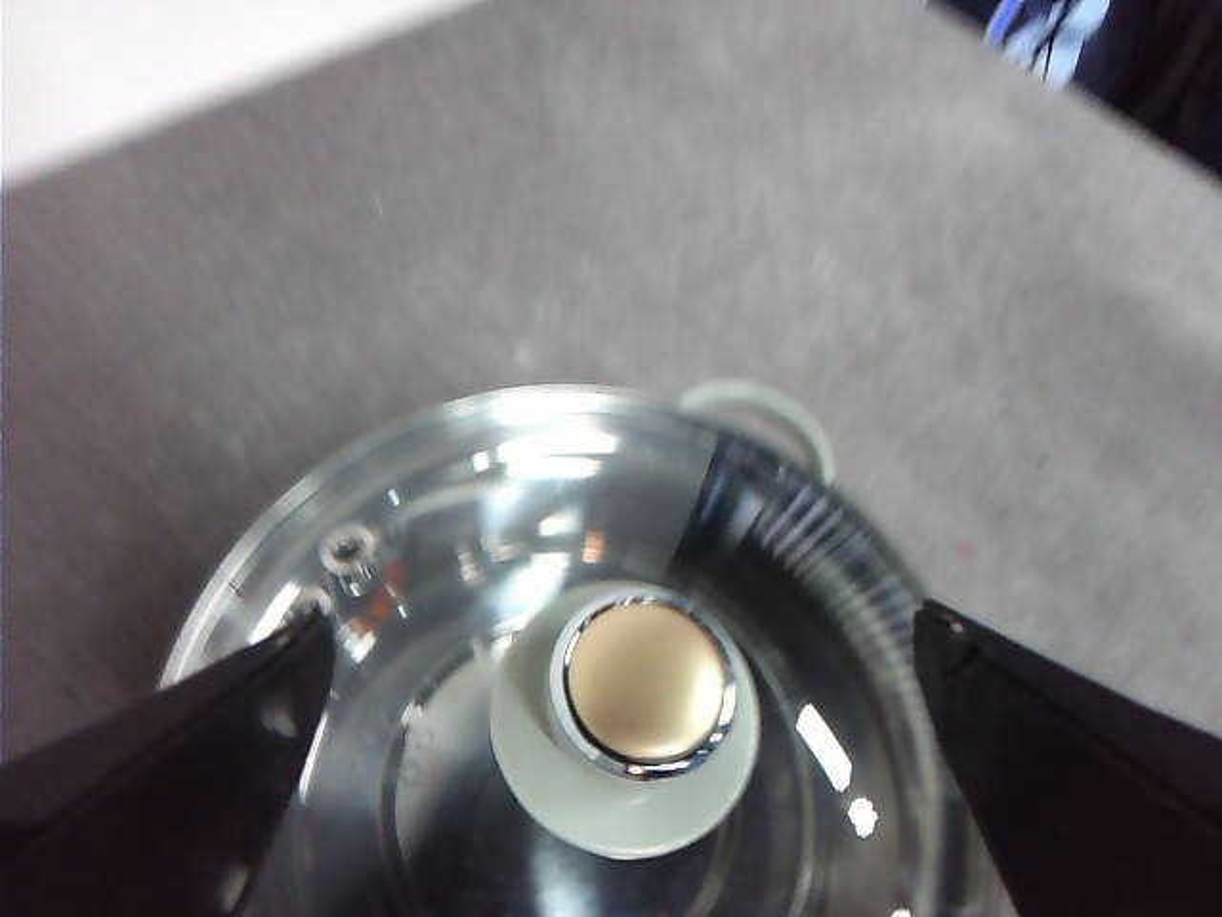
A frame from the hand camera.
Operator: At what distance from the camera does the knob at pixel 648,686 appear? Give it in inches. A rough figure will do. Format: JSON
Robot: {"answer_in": 8}
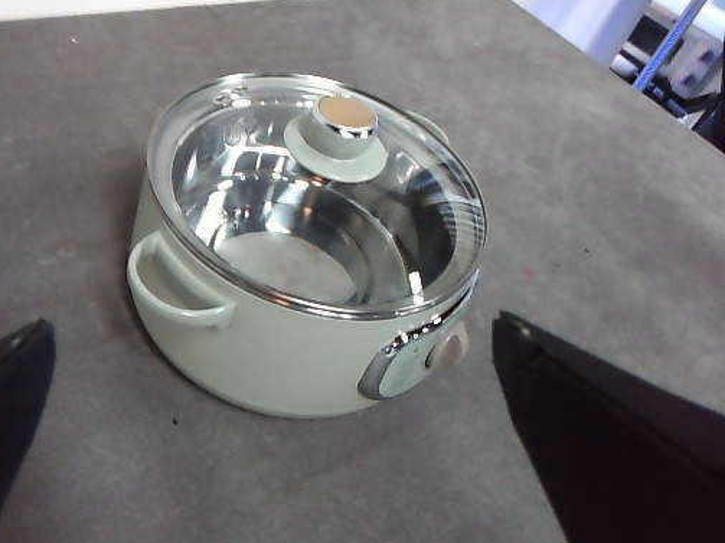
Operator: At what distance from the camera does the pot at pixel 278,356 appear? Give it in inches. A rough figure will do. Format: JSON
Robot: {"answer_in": 16}
